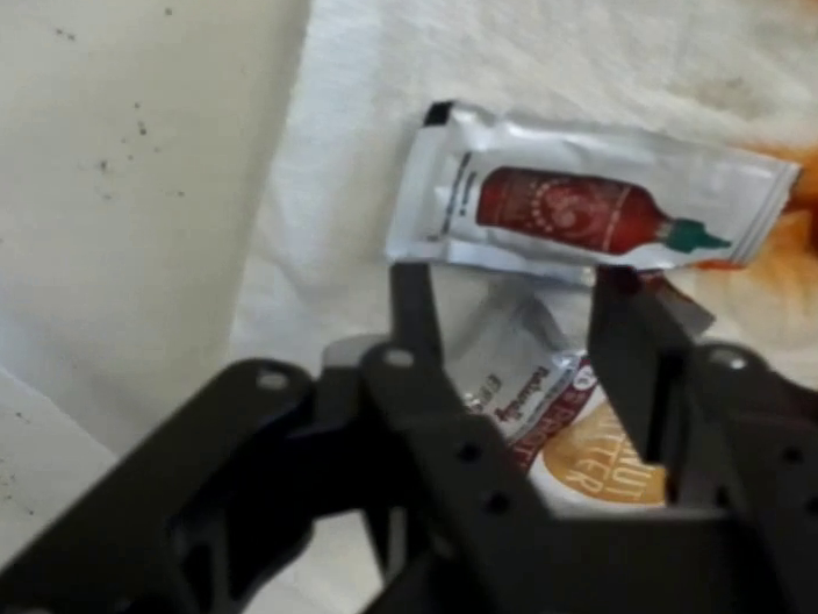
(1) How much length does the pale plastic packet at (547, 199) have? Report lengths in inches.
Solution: Roughly 3.0 inches at its longest.
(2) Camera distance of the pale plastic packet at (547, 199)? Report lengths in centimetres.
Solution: Approximately 17.2 centimetres.
